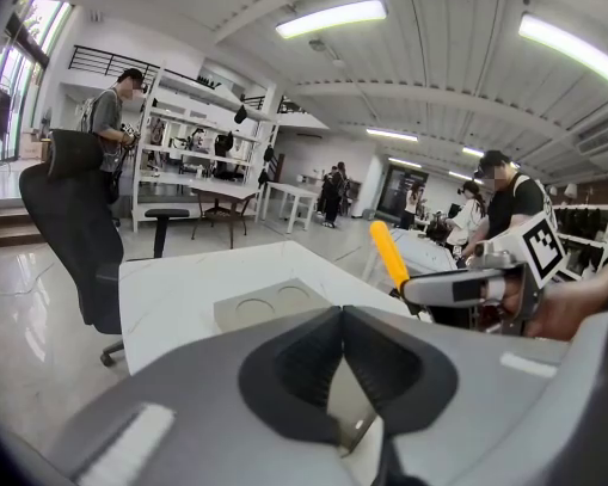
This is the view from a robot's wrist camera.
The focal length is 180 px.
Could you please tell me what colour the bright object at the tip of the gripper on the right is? Yellow-orange
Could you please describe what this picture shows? A wide-angle view from a gripper over a white table in a bright, workshop-like room, with an office chair on the left, a second gripper on the right and several people in the background.
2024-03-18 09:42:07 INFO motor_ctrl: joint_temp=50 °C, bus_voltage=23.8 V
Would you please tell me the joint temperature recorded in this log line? 50 °C
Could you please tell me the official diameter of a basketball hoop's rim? 18 inches (about 46 cm)
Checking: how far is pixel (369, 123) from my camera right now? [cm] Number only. 385
